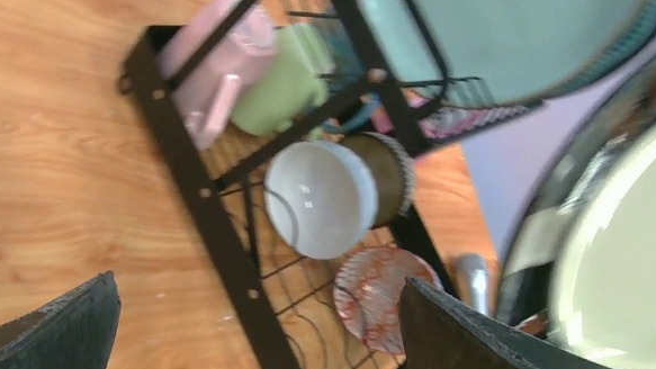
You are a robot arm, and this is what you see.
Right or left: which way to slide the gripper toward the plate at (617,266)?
right
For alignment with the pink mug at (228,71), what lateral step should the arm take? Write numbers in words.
three centimetres left
